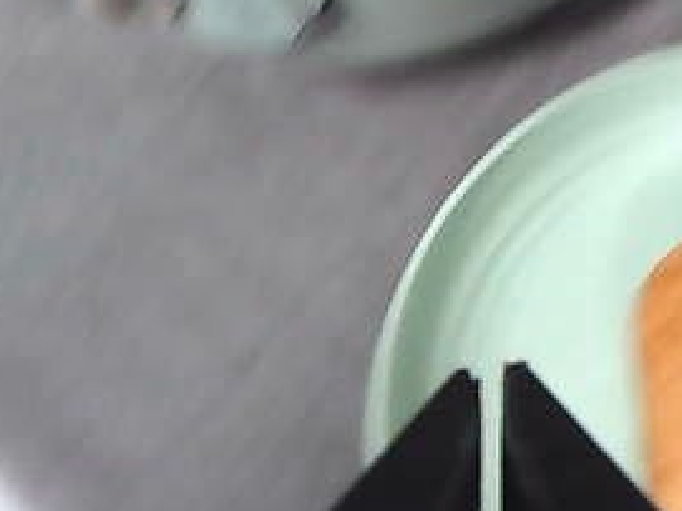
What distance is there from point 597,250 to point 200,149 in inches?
6.20

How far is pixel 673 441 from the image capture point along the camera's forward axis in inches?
10.80

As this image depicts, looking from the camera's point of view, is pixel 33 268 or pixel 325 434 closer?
pixel 325 434

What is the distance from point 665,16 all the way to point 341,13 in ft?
0.364

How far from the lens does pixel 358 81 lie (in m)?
0.405

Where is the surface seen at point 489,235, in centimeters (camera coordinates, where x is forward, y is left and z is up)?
(34.9, -4.5, 0.6)

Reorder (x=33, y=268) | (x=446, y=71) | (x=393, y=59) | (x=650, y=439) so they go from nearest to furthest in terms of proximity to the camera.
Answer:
1. (x=650, y=439)
2. (x=393, y=59)
3. (x=446, y=71)
4. (x=33, y=268)

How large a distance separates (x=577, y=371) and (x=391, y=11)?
12.1 centimetres

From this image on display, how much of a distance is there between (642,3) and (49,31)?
24.3 cm

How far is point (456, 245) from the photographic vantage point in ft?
1.135

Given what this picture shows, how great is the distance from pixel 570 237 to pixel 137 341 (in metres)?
0.156

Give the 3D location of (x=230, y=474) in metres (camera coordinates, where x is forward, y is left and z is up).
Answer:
(0.378, 0.034, -0.068)

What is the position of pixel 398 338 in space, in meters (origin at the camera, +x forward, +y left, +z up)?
(0.339, -0.017, -0.024)

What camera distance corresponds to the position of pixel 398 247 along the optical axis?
379mm

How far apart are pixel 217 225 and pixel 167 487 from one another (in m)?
0.088

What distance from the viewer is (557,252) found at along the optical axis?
347 millimetres

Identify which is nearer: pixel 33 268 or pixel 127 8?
pixel 127 8

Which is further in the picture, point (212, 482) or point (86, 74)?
point (86, 74)

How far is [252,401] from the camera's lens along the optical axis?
1.256 feet

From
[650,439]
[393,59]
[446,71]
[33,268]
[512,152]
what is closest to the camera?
[650,439]

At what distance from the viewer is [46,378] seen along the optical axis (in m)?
0.419

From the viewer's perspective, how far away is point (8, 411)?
420 mm

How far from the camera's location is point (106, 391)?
1.335 ft
